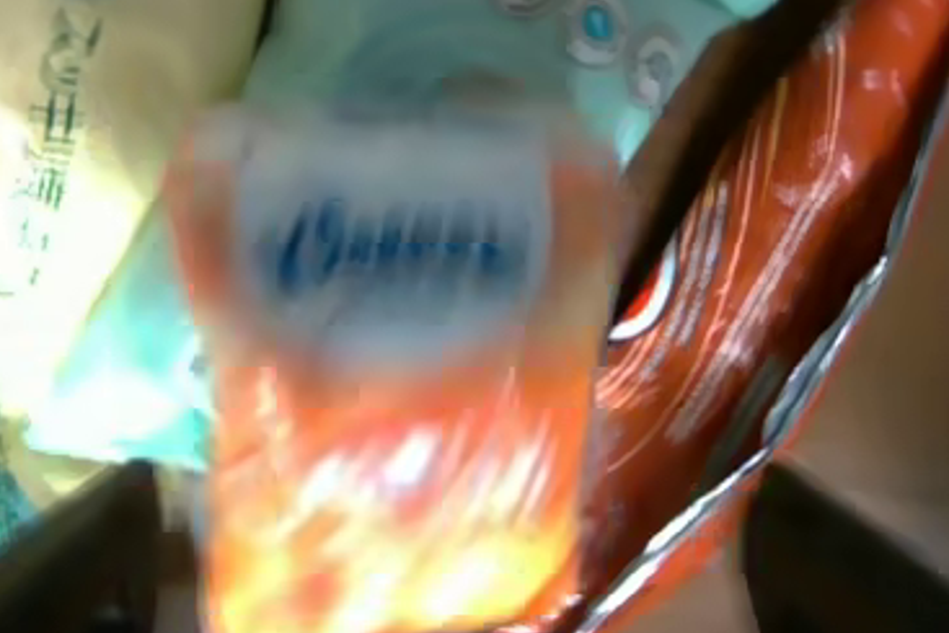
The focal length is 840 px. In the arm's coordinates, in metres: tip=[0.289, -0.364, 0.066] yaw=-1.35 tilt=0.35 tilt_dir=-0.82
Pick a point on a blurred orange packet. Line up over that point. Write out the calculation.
Blurred orange packet: at (391, 394)
Going straight down, the gripper lands at: (425, 480)
Error right in the picture ≈ -0.004 m
Error up in the picture ≈ 0.011 m
Picture right, in the arm's axes = (cos(yaw), sin(yaw)) = (cos(-1.35), sin(-1.35)) = (0.219, -0.976)
Picture up, in the arm's axes = (-sin(yaw), cos(yaw)) = (0.976, 0.219)
Move = error right * picture right + error up * picture up = -0.004 * (0.219, -0.976) + 0.011 * (0.976, 0.219) = (0.010, 0.006) m
Goal = tip + move = (0.289, -0.364) + (0.010, 0.006) = (0.299, -0.358) m
Length of the move = sqrt(0.010^2 + 0.006^2) = 0.012 m
Lined up already (within 0.02 m)? 0.012 < 0.02, so yes
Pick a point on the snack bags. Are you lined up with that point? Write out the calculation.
Snack bags: at (29, 135)
Going straight down, the gripper lands at: (425, 480)
Error right in the picture ≈ -0.044 m
Error up in the picture ≈ 0.038 m
Picture right, in the arm's axes = (cos(yaw), sin(yaw)) = (cos(-1.35), sin(-1.35)) = (0.219, -0.976)
Picture up, in the arm's axes = (-sin(yaw), cos(yaw)) = (0.976, 0.219)
Move = error right * picture right + error up * picture up = -0.044 * (0.219, -0.976) + 0.038 * (0.976, 0.219) = (0.027, 0.051) m
Goal = tip + move = (0.289, -0.364) + (0.027, 0.051) = (0.316, -0.313) m
Length of the move = sqrt(0.027^2 + 0.051^2) = 0.058 m
Lined up (within 0.02 m)? 0.058 >= 0.02, so no
